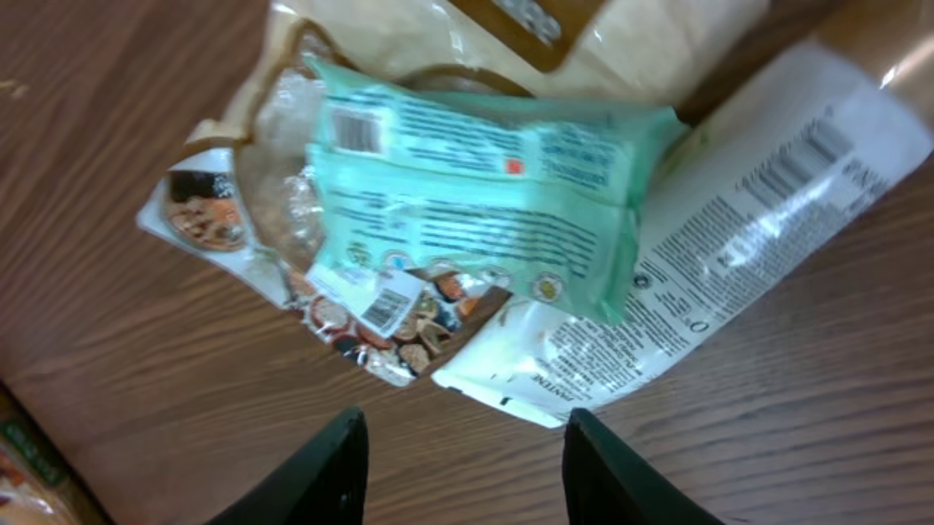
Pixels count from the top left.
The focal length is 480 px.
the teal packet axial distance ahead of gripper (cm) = 8
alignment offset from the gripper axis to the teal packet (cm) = 1 to the right, 3 up
